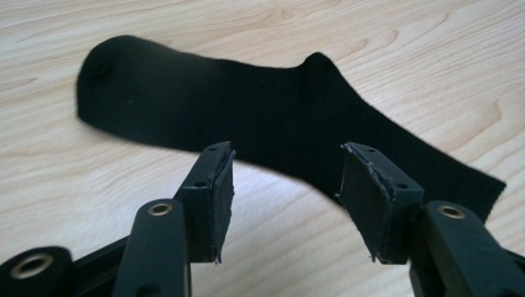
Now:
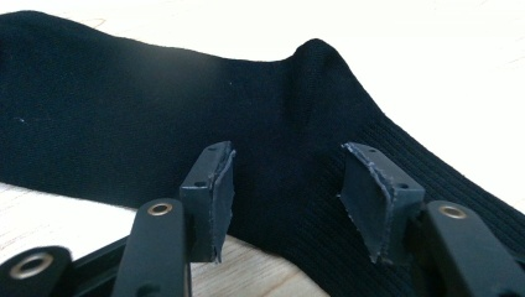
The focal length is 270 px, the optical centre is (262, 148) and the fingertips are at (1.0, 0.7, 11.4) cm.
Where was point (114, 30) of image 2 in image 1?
[180, 47]
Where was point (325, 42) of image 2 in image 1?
[323, 55]
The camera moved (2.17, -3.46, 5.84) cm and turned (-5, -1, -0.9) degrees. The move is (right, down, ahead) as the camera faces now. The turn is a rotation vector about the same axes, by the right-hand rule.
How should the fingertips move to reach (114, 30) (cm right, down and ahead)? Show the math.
Same point in image 1: (180, 47)
Lens distortion: small
Corrected for the turn = (180, 47) rotated by (5, 1, 0.9) degrees = (184, 18)
Parallax in x = 184 − 114 = 70 px
Pixels from centre = 184 − 262 = -78 px
Depth = (focal length × move right − pixels from centre × move ahead) / parallax = (270 × 2.17 − (-78) × 5.84) / 70 = (585.9 − (-455.52)) / 70 = 1041.42 / 70 = 14.9 cm
Right of the camera ≈ -8.3 cm
Down from the camera ≈ -6.6 cm
Offset = (right, down, depth) − fingertips = (-8.3, -6.6, 14.9) − (1.0, 0.7, 11.4) = (-9.3, -7.3, 3.5) cm
If I closed now, would that point be between the fingertips? no
